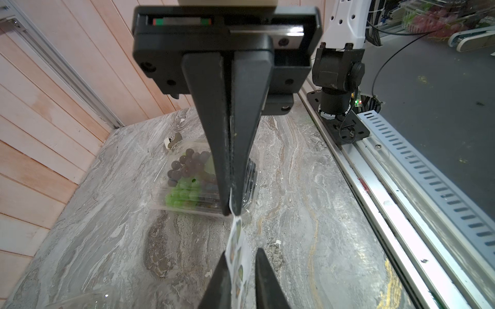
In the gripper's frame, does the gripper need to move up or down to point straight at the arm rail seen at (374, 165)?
Down.
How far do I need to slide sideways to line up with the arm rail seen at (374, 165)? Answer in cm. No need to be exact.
24cm to the right.
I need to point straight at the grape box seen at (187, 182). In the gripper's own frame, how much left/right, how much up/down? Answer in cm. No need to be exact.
10cm to the left, 10cm down.
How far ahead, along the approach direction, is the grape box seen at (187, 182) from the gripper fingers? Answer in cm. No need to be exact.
About 21cm.
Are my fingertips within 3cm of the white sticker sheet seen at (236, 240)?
Yes.
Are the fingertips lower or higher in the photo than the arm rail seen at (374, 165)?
Lower.
